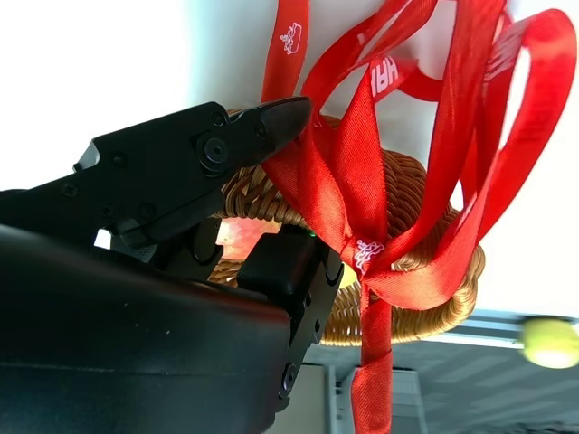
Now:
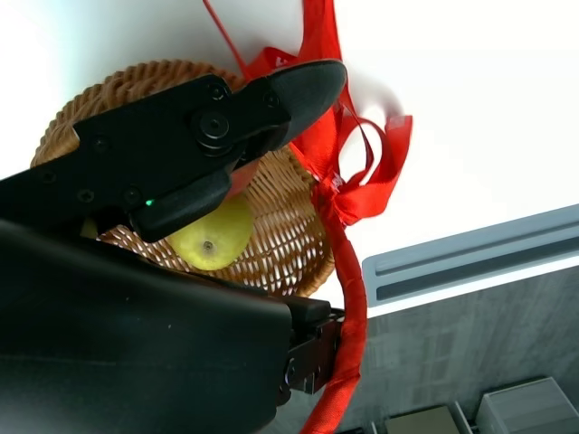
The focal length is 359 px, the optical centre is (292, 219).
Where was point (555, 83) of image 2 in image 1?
[509, 221]
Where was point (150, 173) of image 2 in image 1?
on the gripper
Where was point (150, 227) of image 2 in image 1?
on the gripper
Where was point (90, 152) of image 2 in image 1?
on the gripper
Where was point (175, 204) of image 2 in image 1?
on the gripper
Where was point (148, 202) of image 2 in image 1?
on the gripper
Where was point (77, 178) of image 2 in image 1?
on the gripper
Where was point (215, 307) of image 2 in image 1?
on the gripper
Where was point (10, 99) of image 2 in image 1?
out of view
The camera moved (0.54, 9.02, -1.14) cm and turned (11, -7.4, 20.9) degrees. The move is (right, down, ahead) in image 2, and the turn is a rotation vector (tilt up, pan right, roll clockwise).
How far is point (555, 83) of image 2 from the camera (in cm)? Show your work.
Same point in image 1: (509, 221)
Lens distortion: small
Without the rotation = (509, 221) rotated by (-11, 7.4, -20.9) degrees = (574, 198)
Disparity in y = 198 − 83 = 115 px
Pixels from centre = 198 − 219 = -21 px
Depth = (focal length × move down − pixels from centre × move ahead) ÷ disparity = (359 × 9.02 − (-21) × (-1.14)) ÷ 115 = (3238.18 − 23.94) ÷ 115 = 3214.24 ÷ 115 = 27.9 cm
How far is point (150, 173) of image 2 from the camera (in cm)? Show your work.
Same point in image 1: it moves with the camera, so can't triangulate
Depth ≈ 7.6 cm
